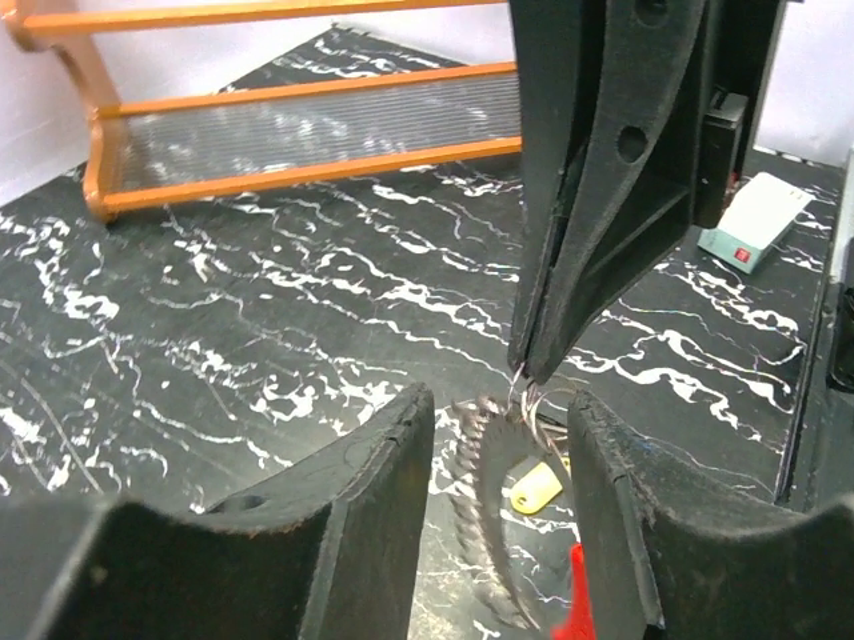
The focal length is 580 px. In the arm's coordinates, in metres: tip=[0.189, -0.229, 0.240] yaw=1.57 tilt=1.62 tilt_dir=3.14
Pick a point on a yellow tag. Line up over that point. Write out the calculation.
Yellow tag: pixel (535, 490)
Spot straight below the gripper: (475, 635)
Offset right in the picture ~ 0.036 m
Offset up in the picture ~ 0.085 m
Picture right, in the arm's axes = (cos(yaw), sin(yaw)) = (cos(1.57), sin(1.57)) = (0.001, 1.000)
Picture up, in the arm's axes = (-sin(yaw), cos(yaw)) = (-1.000, 0.001)
Move = offset right * picture right + offset up * picture up = 0.036 * (0.001, 1.000) + 0.085 * (-1.000, 0.001) = (-0.085, 0.036) m
Goal = tip + move = (0.189, -0.229) + (-0.085, 0.036) = (0.104, -0.193) m
Distance to move = sqrt((-0.085)**2 + 0.036**2) = 0.092 m
Lined up before the move (within 0.02 m)? 0.092 >= 0.02, so no
